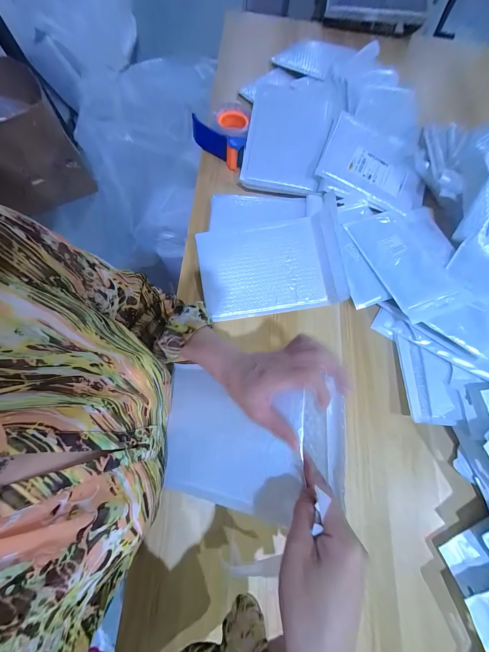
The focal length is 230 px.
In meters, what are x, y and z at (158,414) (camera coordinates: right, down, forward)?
(-0.098, 0.100, 0.265)

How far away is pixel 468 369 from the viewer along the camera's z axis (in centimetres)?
38.6

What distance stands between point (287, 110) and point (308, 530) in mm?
879

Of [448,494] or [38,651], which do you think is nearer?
[38,651]

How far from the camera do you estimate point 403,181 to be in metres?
0.511

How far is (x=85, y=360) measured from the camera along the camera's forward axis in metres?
0.179

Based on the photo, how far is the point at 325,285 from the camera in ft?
1.428

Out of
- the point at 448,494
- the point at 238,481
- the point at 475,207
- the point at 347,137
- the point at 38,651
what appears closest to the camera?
the point at 38,651

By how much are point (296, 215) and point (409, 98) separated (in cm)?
50.6

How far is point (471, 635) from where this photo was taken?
0.309 meters

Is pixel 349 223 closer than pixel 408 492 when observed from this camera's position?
No

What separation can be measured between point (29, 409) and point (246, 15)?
48.24 inches

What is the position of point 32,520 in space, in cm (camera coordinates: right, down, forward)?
(-12.4, 11.5, 13.7)

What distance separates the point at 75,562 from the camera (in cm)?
16.2

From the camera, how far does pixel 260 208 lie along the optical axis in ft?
1.534

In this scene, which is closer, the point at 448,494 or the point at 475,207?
the point at 448,494

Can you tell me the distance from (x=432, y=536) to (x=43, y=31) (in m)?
2.104

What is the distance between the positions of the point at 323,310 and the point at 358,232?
0.193 meters

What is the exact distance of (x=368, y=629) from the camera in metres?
0.313

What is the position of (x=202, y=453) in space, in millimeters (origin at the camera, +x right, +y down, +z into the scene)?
(-58, 176, 321)

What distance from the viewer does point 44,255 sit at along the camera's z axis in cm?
17.5

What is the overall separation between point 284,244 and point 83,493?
1.439 feet

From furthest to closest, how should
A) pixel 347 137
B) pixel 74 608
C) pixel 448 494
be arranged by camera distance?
pixel 347 137
pixel 448 494
pixel 74 608
